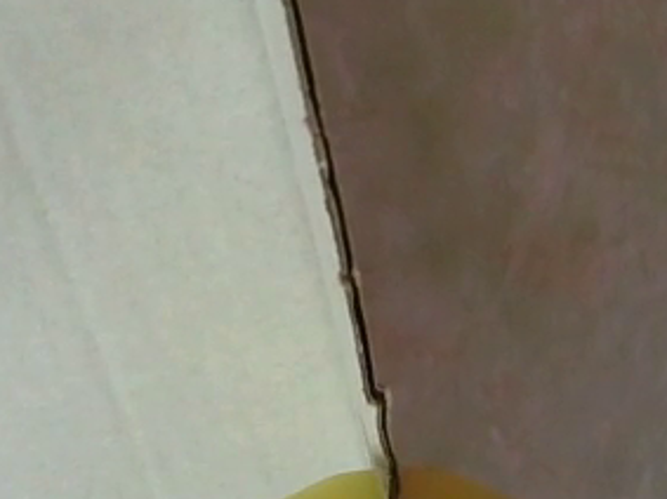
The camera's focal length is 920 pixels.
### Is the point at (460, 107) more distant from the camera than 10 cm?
yes

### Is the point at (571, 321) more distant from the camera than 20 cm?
yes

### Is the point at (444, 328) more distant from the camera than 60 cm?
no

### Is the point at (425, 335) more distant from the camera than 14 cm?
yes

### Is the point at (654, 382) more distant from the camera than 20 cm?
yes

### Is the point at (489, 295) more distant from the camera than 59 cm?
no

